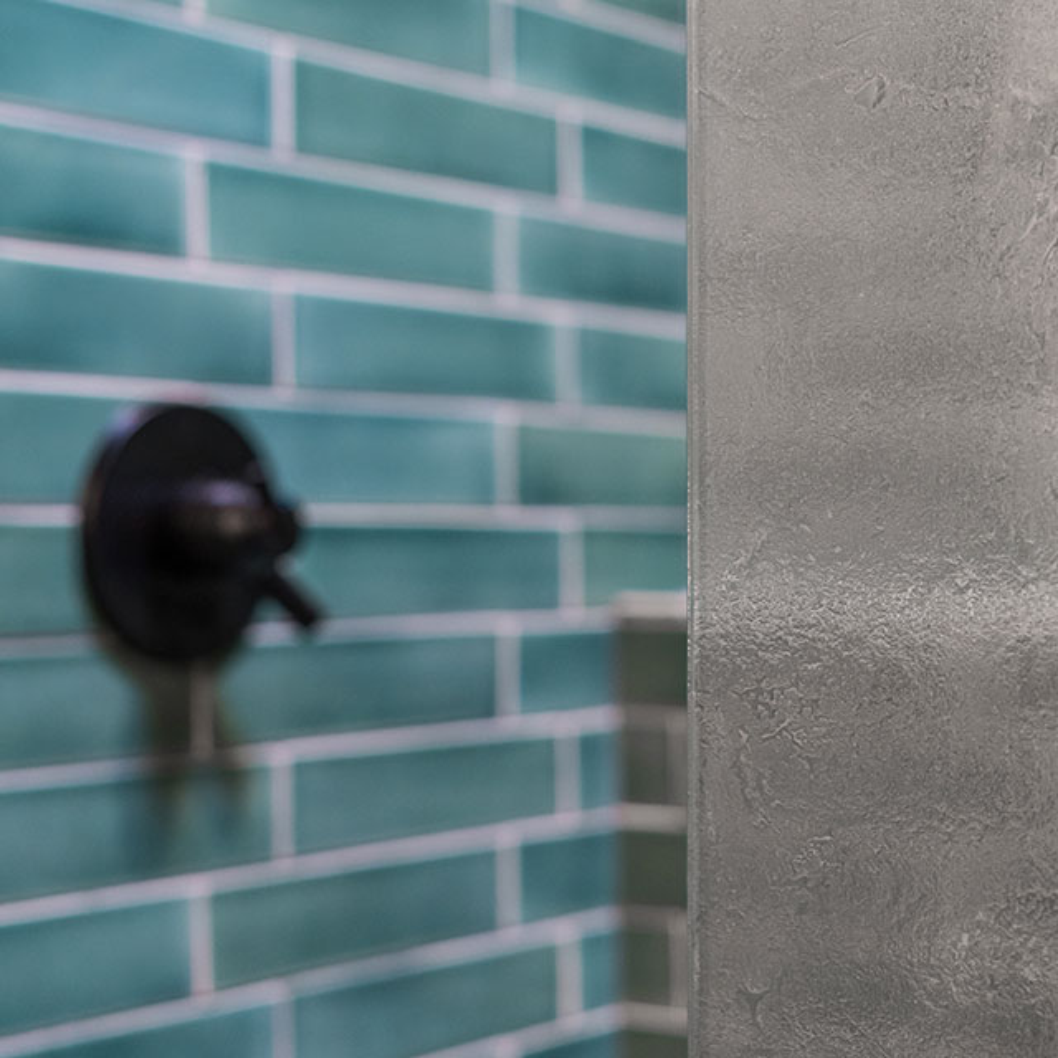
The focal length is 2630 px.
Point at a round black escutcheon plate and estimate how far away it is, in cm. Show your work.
Pixel: (184, 534)
Endpoints: (157, 405), (207, 657)
Span in the image = sqrt((207 - 157)^2 + (657 - 405)^2) = 257 px
Actual span ≈ 16.5 cm
Depth = focal length * actual span / span in the image = 2630 * 16.5 / 257 = 168.9 cm
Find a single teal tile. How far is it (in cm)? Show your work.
Pixel: (346, 228)
Endpoints: (210, 205), (491, 252)
Span in the image = sqrt((491 - 210)^2 + (252 - 205)^2) = 285 px
Actual span ≈ 19.8 cm
Depth = focal length * actual span / span in the image = 2630 * 19.8 / 285 = 182.7 cm
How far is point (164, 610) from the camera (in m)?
1.700
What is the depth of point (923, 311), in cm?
82.9
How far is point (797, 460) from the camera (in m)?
0.838
